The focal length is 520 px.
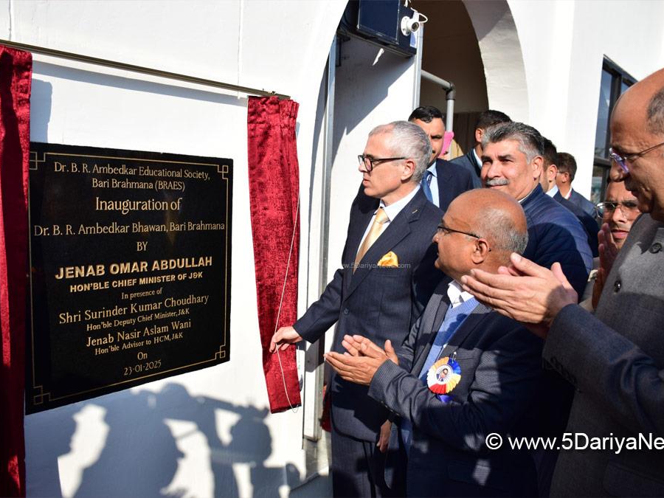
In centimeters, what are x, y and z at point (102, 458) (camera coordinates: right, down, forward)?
(-99, 90, 228)

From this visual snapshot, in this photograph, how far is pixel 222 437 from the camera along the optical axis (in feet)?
9.02

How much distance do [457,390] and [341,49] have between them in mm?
3075

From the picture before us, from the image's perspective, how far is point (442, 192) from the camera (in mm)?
3475

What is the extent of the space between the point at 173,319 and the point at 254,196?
2.40 feet

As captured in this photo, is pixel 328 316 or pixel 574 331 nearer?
pixel 574 331

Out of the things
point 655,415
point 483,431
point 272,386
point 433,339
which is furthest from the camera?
point 272,386

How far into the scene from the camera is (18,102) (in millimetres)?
1827

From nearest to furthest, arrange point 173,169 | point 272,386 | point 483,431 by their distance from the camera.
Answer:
point 483,431 < point 173,169 < point 272,386

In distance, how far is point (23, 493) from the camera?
188 centimetres

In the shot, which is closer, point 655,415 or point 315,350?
point 655,415

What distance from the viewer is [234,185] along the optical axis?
8.66 feet

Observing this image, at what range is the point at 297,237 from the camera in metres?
2.93

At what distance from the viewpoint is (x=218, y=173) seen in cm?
255

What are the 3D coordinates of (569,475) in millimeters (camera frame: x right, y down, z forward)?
(622, 594, 1334)

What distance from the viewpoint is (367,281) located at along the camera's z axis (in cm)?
247

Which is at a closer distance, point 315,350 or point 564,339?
point 564,339

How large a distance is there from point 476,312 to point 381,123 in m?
2.61

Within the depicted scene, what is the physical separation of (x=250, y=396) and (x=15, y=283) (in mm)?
1397

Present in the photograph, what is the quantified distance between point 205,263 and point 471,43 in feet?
20.0

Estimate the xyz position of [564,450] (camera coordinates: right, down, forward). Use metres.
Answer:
(0.63, 0.55, 1.39)

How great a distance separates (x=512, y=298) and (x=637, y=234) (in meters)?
0.45

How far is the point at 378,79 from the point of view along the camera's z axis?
3982mm
